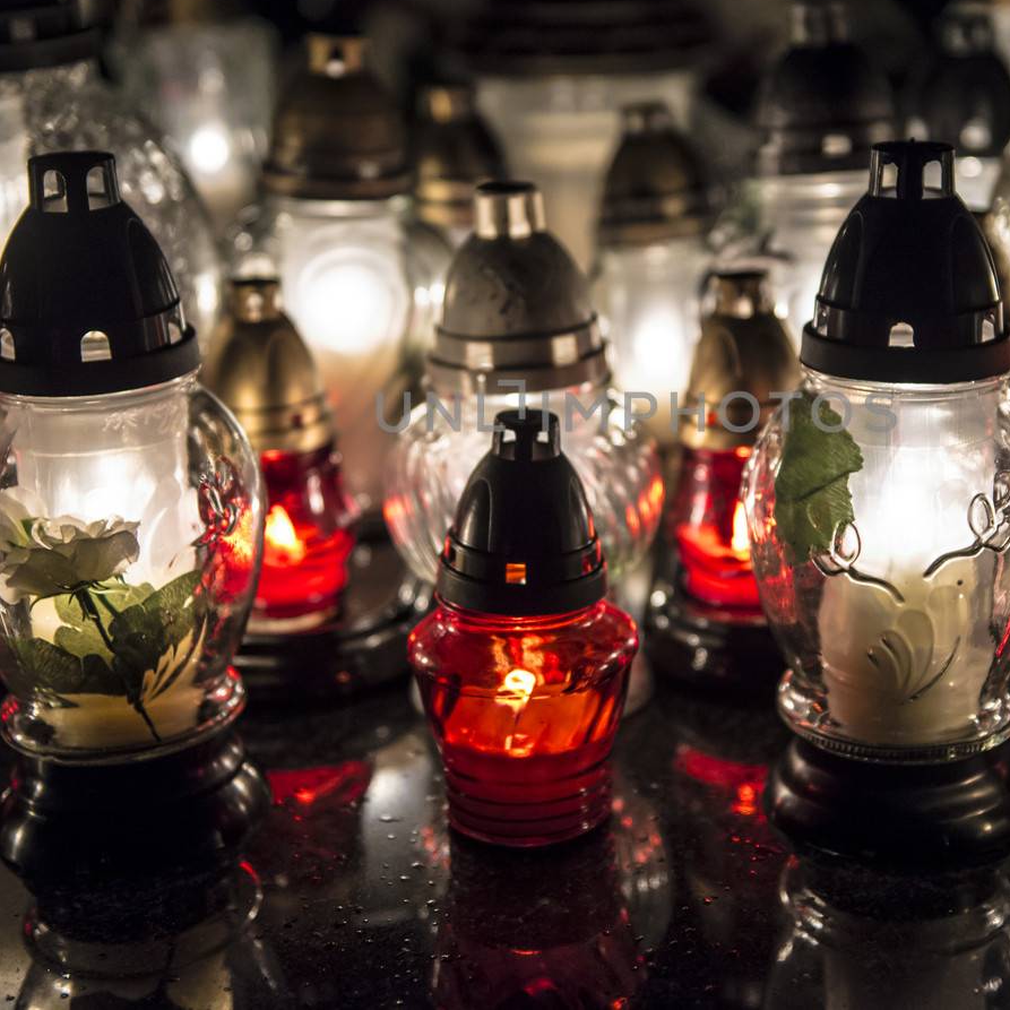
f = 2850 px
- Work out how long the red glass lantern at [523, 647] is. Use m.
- It measures roughly 0.157 m.
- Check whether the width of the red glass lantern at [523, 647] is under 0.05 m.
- no
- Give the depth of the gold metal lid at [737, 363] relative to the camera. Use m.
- About 1.144 m.
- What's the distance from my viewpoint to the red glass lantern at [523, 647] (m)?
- Approximately 1.032 m.
